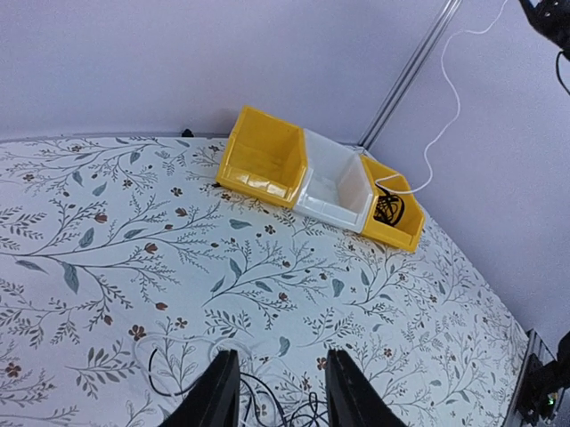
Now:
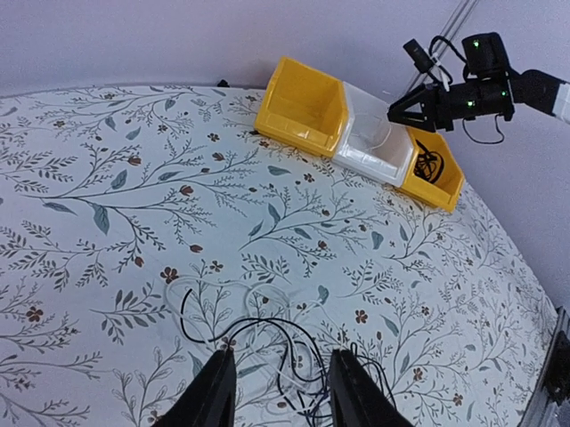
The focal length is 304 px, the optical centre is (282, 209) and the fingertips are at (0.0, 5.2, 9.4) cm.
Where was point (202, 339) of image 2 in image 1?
[169, 393]
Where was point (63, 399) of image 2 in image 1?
out of view
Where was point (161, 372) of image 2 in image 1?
[134, 423]
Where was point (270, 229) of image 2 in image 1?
[231, 284]
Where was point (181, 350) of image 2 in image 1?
[151, 403]
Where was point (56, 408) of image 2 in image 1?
out of view
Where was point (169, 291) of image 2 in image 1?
[137, 348]
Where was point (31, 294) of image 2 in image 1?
[9, 351]
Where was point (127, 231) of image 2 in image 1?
[96, 290]
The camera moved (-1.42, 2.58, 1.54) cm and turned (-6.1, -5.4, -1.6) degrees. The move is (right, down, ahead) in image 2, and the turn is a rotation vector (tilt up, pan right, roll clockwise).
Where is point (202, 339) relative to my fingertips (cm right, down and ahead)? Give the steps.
Same point in image 1: (169, 393)
Lens distortion: too large to triangulate
Depth by eye ≈ 23.0 cm
Right of the camera ≈ -6.6 cm
Down from the camera ≈ 10.8 cm
Offset = (right, down, depth) - fingertips = (-6.6, 10.8, 23.0) - (0.0, 5.2, 9.4) = (-6.6, 5.6, 13.6) cm
Between the fingers? no
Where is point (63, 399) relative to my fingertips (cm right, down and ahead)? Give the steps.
Same point in image 1: out of view, so can't triangulate
Depth by eye ≈ 15.2 cm
Right of the camera ≈ -16.0 cm
Down from the camera ≈ 14.0 cm
Offset = (right, down, depth) - fingertips = (-16.0, 14.0, 15.2) - (0.0, 5.2, 9.4) = (-16.0, 8.8, 5.8) cm
Between the fingers? no
